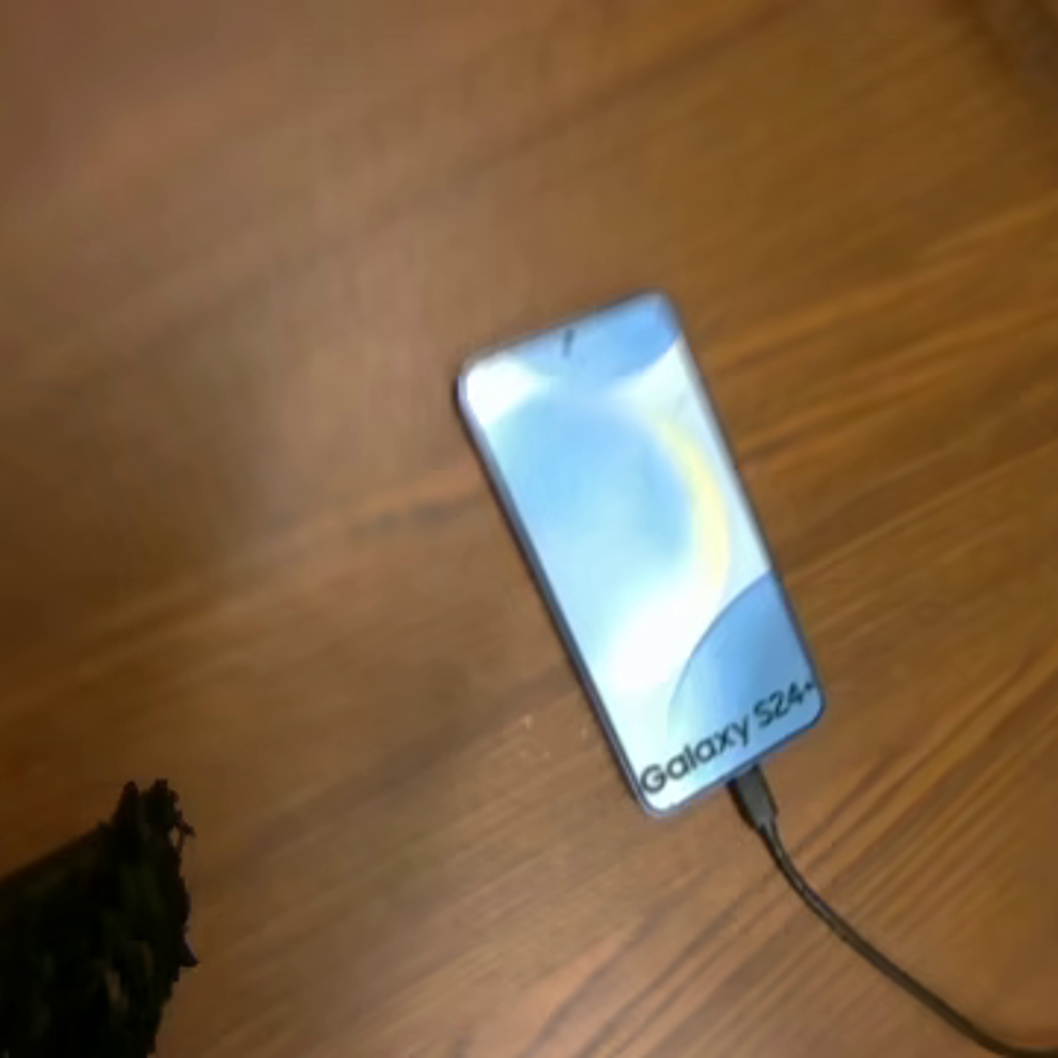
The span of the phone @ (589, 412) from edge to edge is 0.073 metres.
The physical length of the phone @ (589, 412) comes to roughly 0.156 metres.
